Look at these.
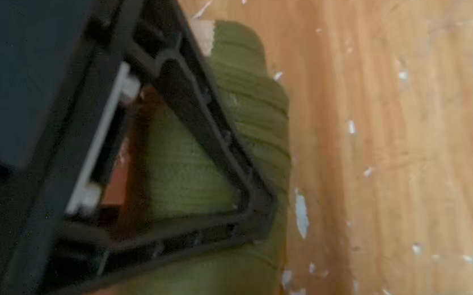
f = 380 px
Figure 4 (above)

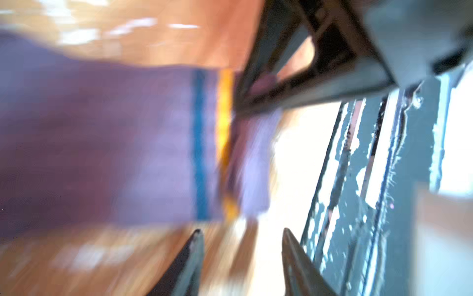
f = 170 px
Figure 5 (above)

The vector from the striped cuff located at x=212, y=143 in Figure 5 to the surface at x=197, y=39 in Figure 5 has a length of 7.6 centimeters.
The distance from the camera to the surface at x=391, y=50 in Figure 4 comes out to 12.8 centimeters.
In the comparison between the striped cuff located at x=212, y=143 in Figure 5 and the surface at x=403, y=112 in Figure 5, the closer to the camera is the striped cuff located at x=212, y=143 in Figure 5.
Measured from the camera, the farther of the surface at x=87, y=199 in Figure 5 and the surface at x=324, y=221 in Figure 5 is the surface at x=324, y=221 in Figure 5.
